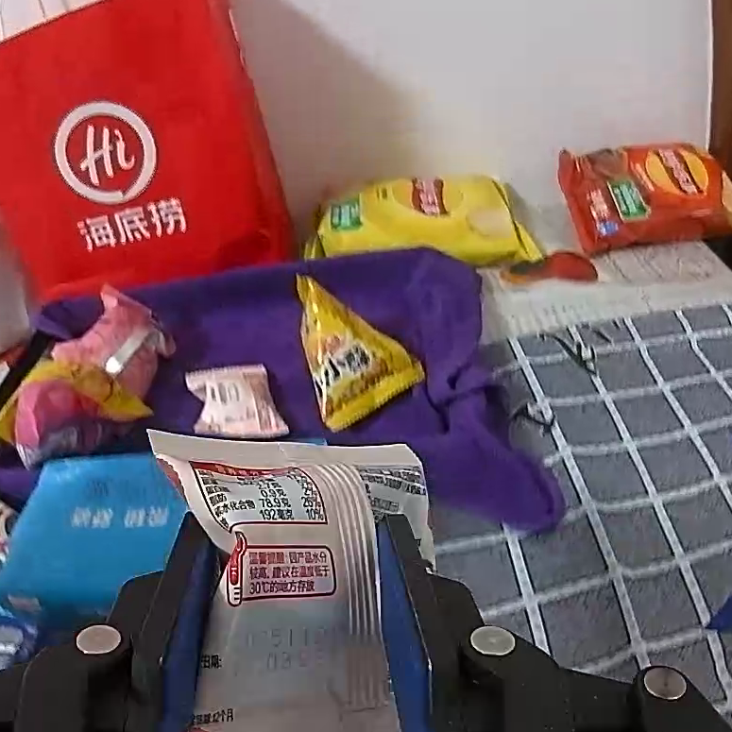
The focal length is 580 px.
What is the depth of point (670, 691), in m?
0.06
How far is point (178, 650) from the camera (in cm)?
8.1
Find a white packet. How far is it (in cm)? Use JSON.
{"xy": [292, 683], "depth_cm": 9.6}
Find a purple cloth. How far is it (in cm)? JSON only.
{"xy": [239, 316], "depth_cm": 45.7}
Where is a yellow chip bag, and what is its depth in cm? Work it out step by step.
Position in the image: (360, 367)
Edges: (297, 276), (381, 406)
Apparent size = sqrt((381 - 297)**2 + (406 - 276)**2) = 155 px
Real size ~ 9.3 cm
Distance = focal length * real size / apparent size = 580 * 9.3 / 155 = 34.8 cm
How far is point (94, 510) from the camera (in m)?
0.25
